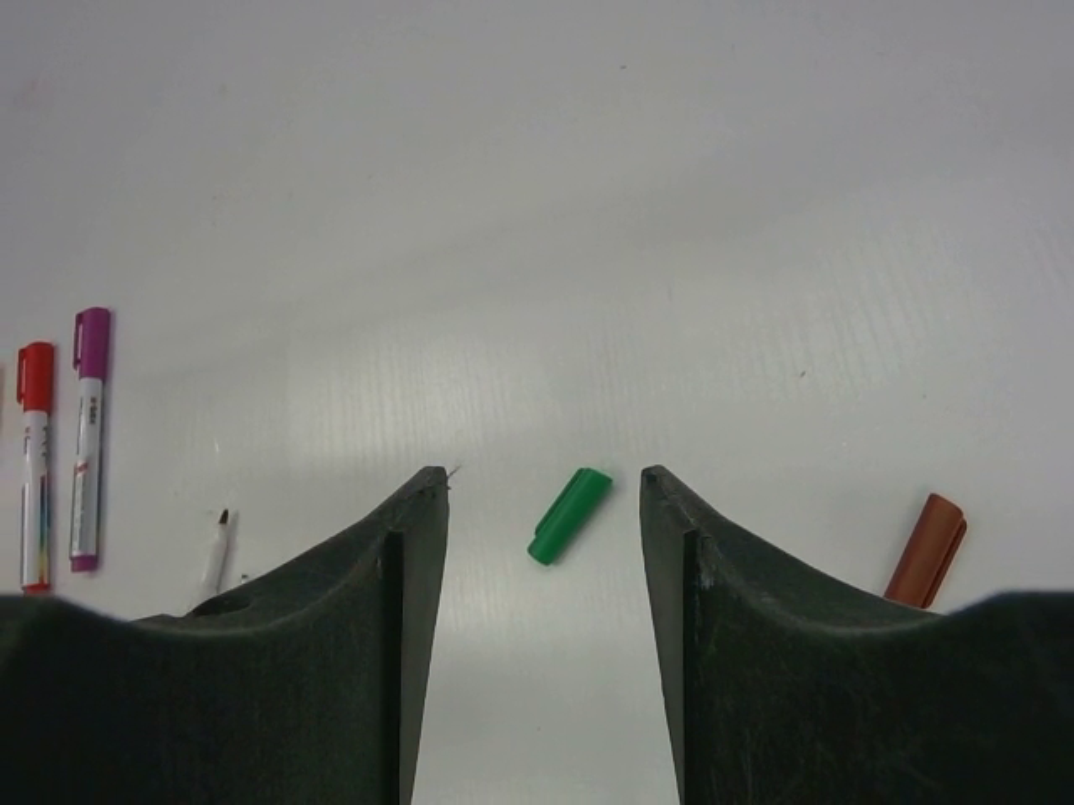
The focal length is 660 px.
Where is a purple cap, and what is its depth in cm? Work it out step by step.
Location: (94, 319)
Opposite edges: (89, 377), (94, 307)
Apparent size = √((94 − 89)² + (377 − 307)²) = 70 px
Physical size ≈ 3.9 cm
Depth = focal length × physical size / apparent size = 660 × 3.9 / 70 = 36.8 cm
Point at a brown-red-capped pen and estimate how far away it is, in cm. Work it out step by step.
Location: (937, 535)
Opposite edges: (906, 544), (949, 563)
Apparent size = √((949 − 906)² + (563 − 544)²) = 47 px
Physical size ≈ 1.5 cm
Depth = focal length × physical size / apparent size = 660 × 1.5 / 47 = 21.1 cm
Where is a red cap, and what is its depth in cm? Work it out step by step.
Location: (36, 356)
Opposite edges: (35, 342), (35, 410)
Apparent size = 410 − 342 = 68 px
Physical size ≈ 3.8 cm
Depth = focal length × physical size / apparent size = 660 × 3.8 / 68 = 36.9 cm
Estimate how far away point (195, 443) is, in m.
0.321
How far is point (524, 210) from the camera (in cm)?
29.6
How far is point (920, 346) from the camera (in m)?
0.233
